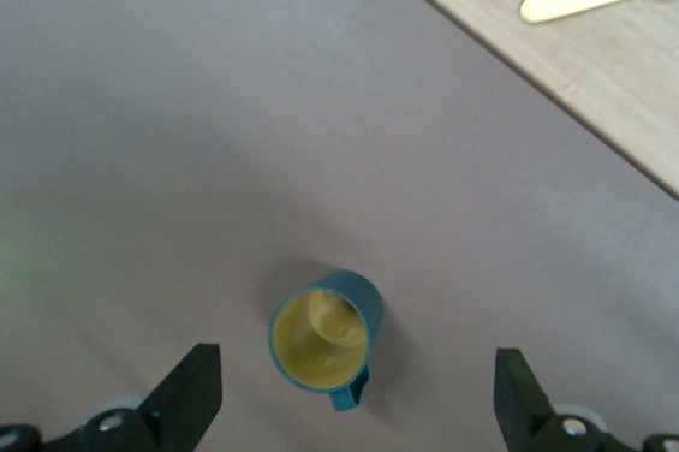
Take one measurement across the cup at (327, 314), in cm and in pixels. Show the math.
Actual size: about 10.5 cm
Opposite edges: (310, 391), (337, 272)
Size in pixels = sqrt((337 - 310)^2 + (391 - 272)^2) = 122 px
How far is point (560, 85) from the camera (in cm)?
41.4
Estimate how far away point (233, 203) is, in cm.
46.8
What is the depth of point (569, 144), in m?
0.43
